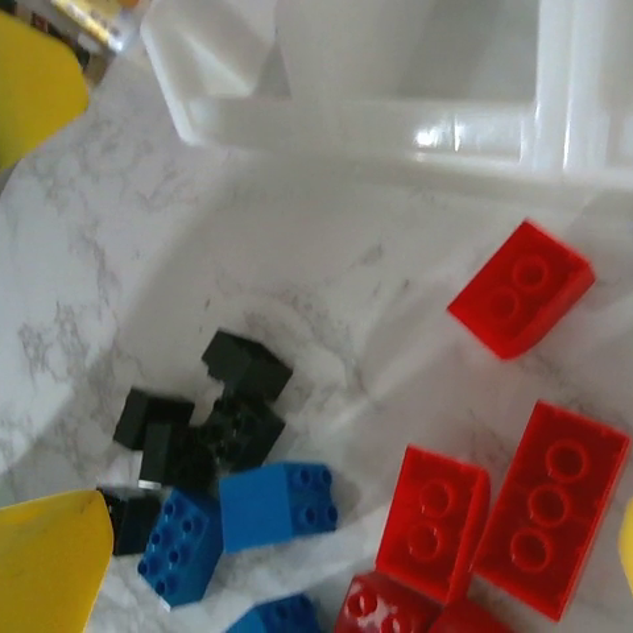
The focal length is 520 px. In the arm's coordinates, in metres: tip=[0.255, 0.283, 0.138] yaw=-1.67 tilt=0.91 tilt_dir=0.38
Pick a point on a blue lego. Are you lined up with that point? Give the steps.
Blue lego: at (276, 504)
Spot straight below the gripper: (520, 515)
Offset right in the image ≈ -0.098 m
Offset up in the image ≈ 0.004 m
Image right, in the arm's axes = (cos(yaw), sin(yaw)) = (cos(-1.67), sin(-1.67)) = (-0.099, -0.995)
Image up, in the arm's axes = (-sin(yaw), cos(yaw)) = (0.995, -0.099)
Move = offset right × image right + offset up × image up = -0.098 × (-0.099, -0.995) + 0.004 × (0.995, -0.099) = (0.014, 0.097) m
Goal = tip + move = (0.255, 0.283) + (0.014, 0.097) = (0.269, 0.380) m
Distance to move = √(0.014² + 0.097²) = 0.098 m
Lined up (within 0.02 m)? 0.098 ≥ 0.02, so no
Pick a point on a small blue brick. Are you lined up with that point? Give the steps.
Small blue brick: at (182, 554)
Spot straight below the gripper: (520, 515)
Offset right in the image ≈ -0.163 m
Offset up in the image ≈ -0.019 m
Image right, in the arm's axes = (cos(yaw), sin(yaw)) = (cos(-1.67), sin(-1.67)) = (-0.099, -0.995)
Image up, in the arm's axes = (-sin(yaw), cos(yaw)) = (0.995, -0.099)
Move = offset right × image right + offset up × image up = -0.163 × (-0.099, -0.995) + (-0.019) × (0.995, -0.099) = (-0.003, 0.164) m
Goal = tip + move = (0.255, 0.283) + (-0.003, 0.164) = (0.252, 0.447) m
Distance to move = √((-0.003)² + 0.164²) = 0.164 m
Lined up (within 0.02 m)? 0.164 ≥ 0.02, so no
